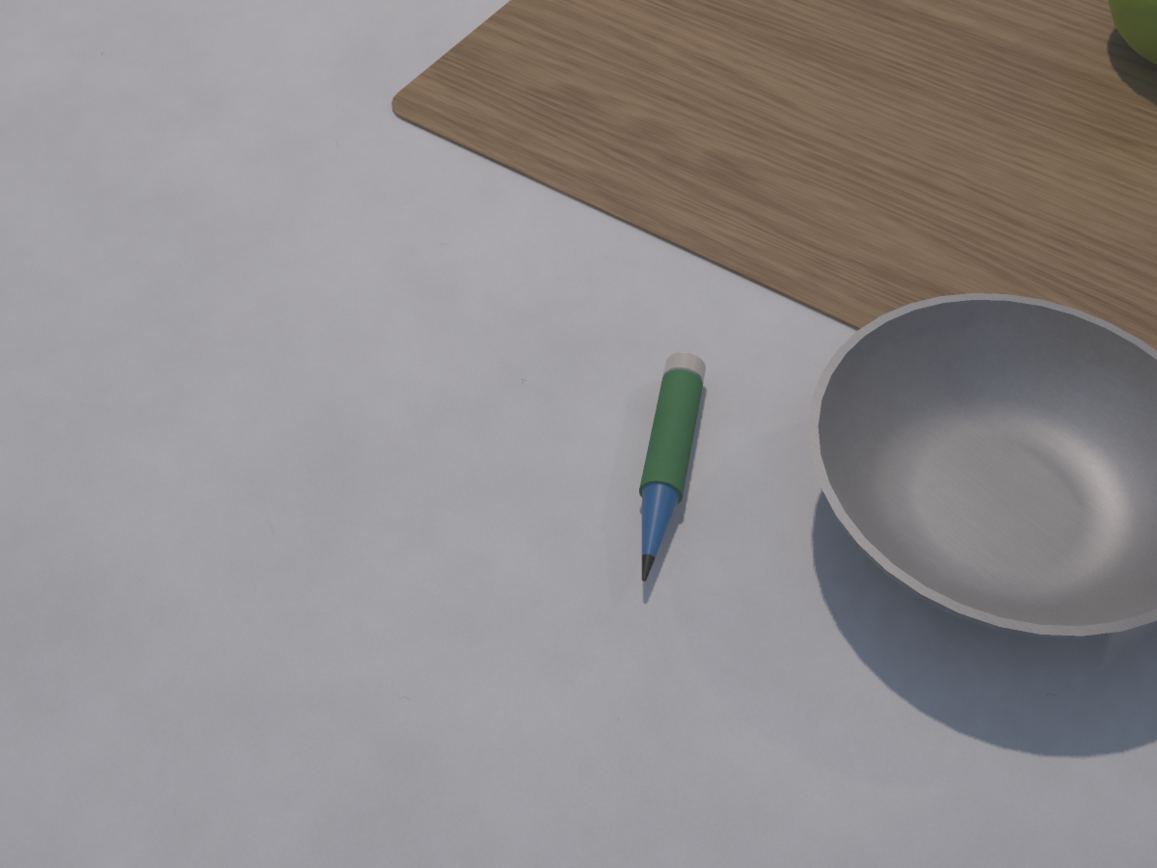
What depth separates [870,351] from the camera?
413 millimetres

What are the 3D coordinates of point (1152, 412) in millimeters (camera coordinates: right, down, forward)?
(182, -7, 405)

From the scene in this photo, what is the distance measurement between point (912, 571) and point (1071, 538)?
0.056m

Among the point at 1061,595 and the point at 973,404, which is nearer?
the point at 1061,595

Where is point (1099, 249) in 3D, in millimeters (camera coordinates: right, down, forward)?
(196, -69, 480)

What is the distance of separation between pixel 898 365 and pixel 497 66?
233 mm

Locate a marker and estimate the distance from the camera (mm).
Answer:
[669, 449], 407 mm

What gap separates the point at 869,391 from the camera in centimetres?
41.5

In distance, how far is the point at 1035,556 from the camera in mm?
392

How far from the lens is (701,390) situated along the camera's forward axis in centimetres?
42.9

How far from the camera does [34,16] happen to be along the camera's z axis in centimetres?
57.3

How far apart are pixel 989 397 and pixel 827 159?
135 mm

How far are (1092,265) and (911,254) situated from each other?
0.067 m

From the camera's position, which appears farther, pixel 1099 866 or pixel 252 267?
pixel 252 267

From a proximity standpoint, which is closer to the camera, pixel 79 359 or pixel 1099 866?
pixel 1099 866

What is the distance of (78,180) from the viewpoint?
0.506 m

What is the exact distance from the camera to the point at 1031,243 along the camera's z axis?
0.482 m

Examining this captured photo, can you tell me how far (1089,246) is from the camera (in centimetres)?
48.1
